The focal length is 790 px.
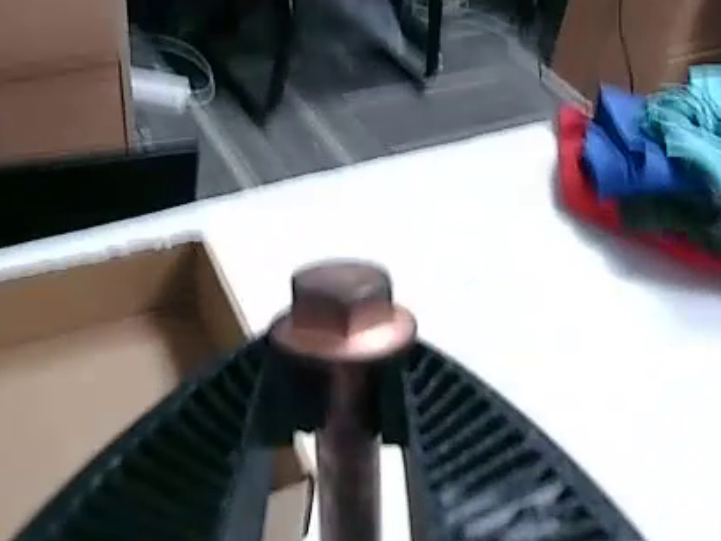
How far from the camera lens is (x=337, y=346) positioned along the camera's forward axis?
0.120 metres

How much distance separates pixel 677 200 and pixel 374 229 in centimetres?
19.0

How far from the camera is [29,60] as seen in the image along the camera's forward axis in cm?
113.9

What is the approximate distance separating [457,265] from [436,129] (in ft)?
4.634

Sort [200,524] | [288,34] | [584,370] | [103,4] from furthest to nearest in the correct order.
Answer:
[288,34]
[103,4]
[584,370]
[200,524]

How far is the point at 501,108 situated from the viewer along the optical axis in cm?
197.8

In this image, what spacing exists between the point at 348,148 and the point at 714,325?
4.406 feet

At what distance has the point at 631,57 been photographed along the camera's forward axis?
1.889m

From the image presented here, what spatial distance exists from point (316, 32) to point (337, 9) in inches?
6.48

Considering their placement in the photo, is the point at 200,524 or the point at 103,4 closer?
the point at 200,524

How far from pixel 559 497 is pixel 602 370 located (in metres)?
0.369

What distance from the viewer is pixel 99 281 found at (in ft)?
1.332

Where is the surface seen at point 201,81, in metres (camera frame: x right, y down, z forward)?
(-0.382, -0.454, 1.898)

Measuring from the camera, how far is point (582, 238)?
1.719 feet

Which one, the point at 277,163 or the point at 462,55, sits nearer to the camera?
the point at 277,163

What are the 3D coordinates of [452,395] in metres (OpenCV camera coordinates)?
(0.013, 0.017, 0.112)

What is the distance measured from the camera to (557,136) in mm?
601

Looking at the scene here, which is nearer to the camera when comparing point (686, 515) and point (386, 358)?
point (386, 358)

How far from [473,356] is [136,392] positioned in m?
0.177

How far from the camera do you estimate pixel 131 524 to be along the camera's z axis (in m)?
0.090

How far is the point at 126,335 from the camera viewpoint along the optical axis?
0.425 meters

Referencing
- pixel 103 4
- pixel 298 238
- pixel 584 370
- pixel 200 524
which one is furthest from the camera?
pixel 103 4

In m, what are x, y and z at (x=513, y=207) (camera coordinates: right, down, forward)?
(0.105, -0.043, 0.539)
